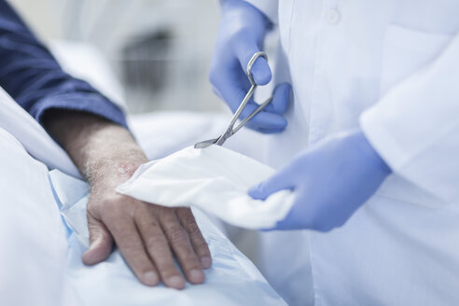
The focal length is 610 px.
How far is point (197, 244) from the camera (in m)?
0.671
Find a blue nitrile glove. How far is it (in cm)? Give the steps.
Position in the image: (327, 181)
Endpoints: (275, 228), (378, 155)
Size in pixels = sqrt((378 - 275)^2 + (228 - 155)^2) = 126 px
True size ≈ 12.4 cm
Distance = focal length * true size / size in pixels = 610 * 12.4 / 126 = 60.0 cm
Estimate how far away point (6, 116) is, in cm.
73.5
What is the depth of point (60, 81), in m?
0.939
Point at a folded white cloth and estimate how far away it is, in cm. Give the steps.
Position in the image: (210, 187)
Endpoints: (135, 172), (292, 201)
Size in pixels = sqrt((292 - 135)^2 + (201 - 172)^2) = 160 px
True size ≈ 16.4 cm
Distance = focal length * true size / size in pixels = 610 * 16.4 / 160 = 62.5 cm
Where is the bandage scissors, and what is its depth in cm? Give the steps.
Position in the image: (240, 108)
Endpoints: (218, 145), (267, 56)
Size in pixels = sqrt((267 - 218)^2 + (145 - 56)^2) = 102 px
True size ≈ 11.6 cm
Distance = focal length * true size / size in pixels = 610 * 11.6 / 102 = 69.4 cm
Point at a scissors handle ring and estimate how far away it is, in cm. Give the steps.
Position in the image: (252, 64)
Endpoints: (248, 78), (260, 51)
Size in pixels = sqrt((260 - 248)^2 + (78 - 51)^2) = 30 px
True size ≈ 3.6 cm
Distance = focal length * true size / size in pixels = 610 * 3.6 / 30 = 73.2 cm
